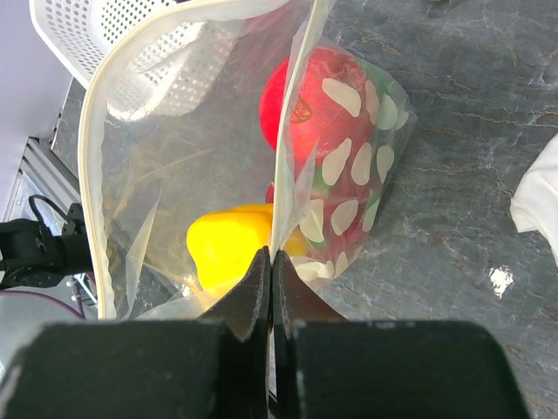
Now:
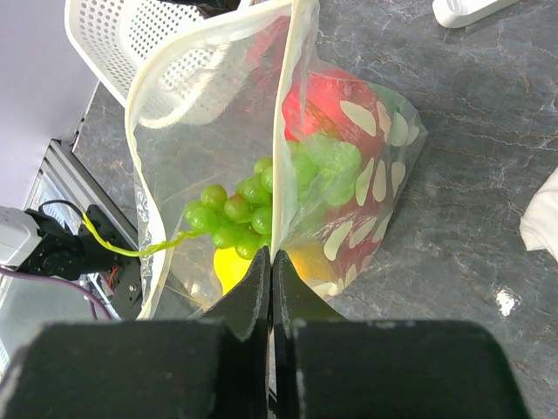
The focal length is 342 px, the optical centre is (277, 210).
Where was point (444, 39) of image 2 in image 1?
[427, 13]
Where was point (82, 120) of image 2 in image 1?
[59, 115]
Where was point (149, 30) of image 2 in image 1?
[121, 17]
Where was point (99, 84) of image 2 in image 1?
[73, 77]
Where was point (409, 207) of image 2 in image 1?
[396, 192]
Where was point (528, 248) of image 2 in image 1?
[519, 230]
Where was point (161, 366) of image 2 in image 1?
on the gripper
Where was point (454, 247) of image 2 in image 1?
[444, 232]
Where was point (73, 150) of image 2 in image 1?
[52, 148]
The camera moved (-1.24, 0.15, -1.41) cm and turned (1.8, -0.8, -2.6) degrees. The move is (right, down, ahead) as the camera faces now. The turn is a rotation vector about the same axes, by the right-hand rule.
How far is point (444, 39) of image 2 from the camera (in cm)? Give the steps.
Match in image 1: (427, 13)
Lens distortion: small
With the camera's turn undone = (427, 13) rotated by (-1.8, 0.8, 2.6) degrees = (439, 33)
Parallax in y = 33 - 39 = -6 px, too small to triangulate
Estimated depth ~ 32.6 cm
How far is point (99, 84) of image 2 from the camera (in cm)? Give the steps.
Match in image 1: (73, 77)
Lens distortion: small
With the camera's turn undone = (73, 77) rotated by (-1.8, 0.8, 2.6) degrees = (88, 81)
Parallax in x = 88 - 99 = -11 px
Pixels from centre = 88 - 277 = -189 px
Depth = (focal length * move right - pixels from centre * move ahead) / parallax = (342 * (-1.24) - (-189) * (-1.41)) / (-11) = (-424.08 - 266.49) / (-11) = -690.57 / (-11) = 62.8 cm
